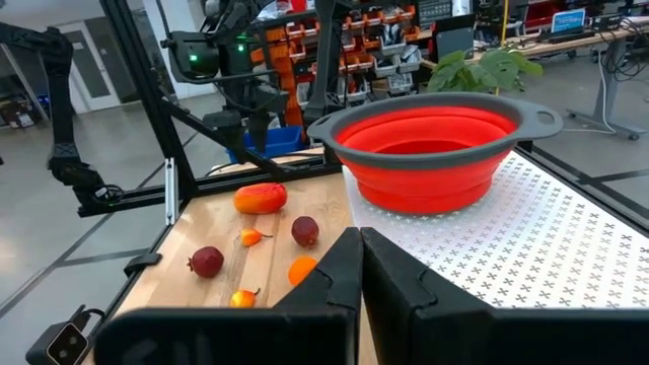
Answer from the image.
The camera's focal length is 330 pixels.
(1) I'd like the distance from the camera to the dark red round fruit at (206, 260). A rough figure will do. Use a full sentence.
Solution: From the lens, the dark red round fruit at (206, 260) is about 0.50 m away.
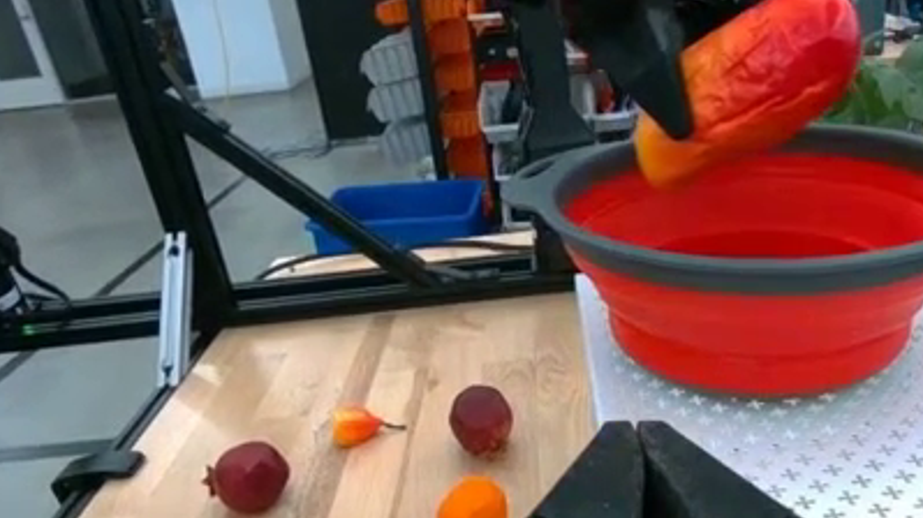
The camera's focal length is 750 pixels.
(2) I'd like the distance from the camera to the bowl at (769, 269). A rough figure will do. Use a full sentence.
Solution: From the lens, the bowl at (769, 269) is about 0.26 m away.
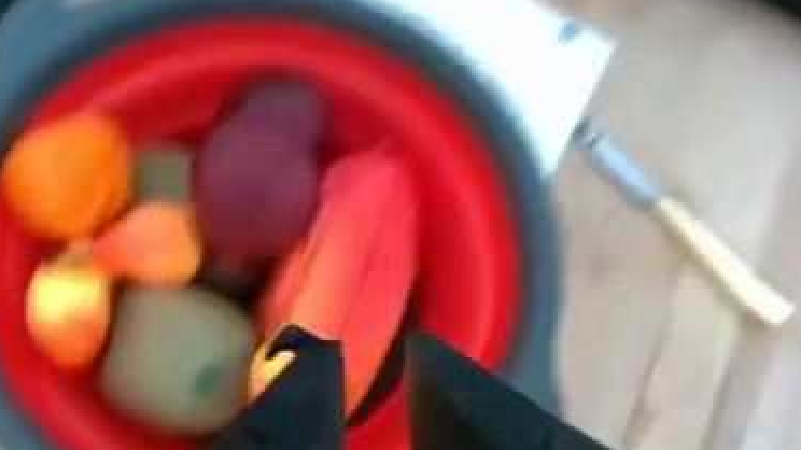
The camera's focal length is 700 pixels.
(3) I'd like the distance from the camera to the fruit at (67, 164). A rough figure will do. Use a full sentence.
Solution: From the lens, the fruit at (67, 164) is about 0.24 m away.
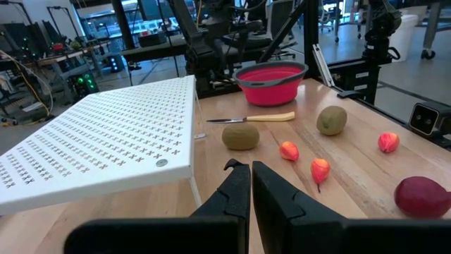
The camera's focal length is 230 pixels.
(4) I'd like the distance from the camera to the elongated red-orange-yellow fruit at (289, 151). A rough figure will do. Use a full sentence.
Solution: From the lens, the elongated red-orange-yellow fruit at (289, 151) is about 0.38 m away.
